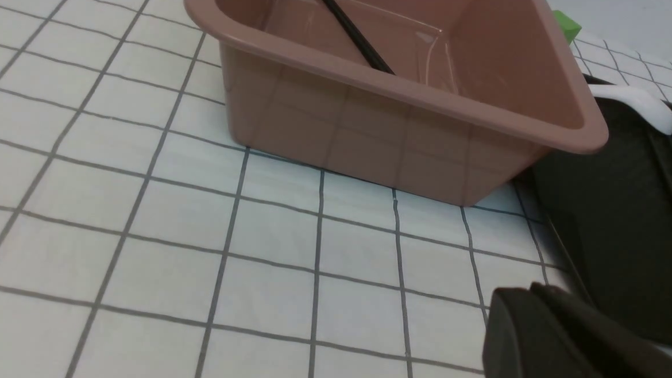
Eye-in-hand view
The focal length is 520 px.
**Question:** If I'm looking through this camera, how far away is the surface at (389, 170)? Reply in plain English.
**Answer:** The scene depth at the surface at (389, 170) is 308 mm.

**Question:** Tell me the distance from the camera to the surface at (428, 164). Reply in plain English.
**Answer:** From where the picture was taken, the surface at (428, 164) is about 299 mm away.

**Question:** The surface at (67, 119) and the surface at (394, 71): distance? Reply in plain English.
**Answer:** The surface at (394, 71) lies at a distance from the surface at (67, 119) of about 253 mm.

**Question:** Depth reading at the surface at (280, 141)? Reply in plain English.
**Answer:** Seen from the camera, the surface at (280, 141) lies at a depth of 298 mm.

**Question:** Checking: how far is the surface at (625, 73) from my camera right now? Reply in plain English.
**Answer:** The z-distance from the camera to the surface at (625, 73) is 589 mm.

